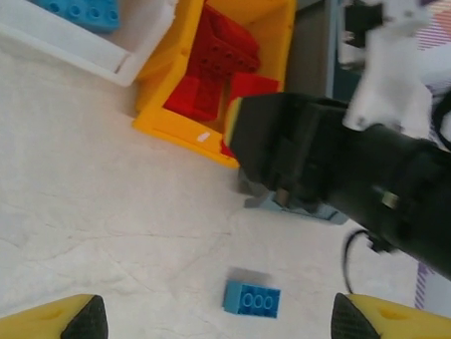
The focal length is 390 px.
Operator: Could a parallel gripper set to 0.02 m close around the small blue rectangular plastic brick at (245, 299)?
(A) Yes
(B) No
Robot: (B)
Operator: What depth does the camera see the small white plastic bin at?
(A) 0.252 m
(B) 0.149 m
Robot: (A)
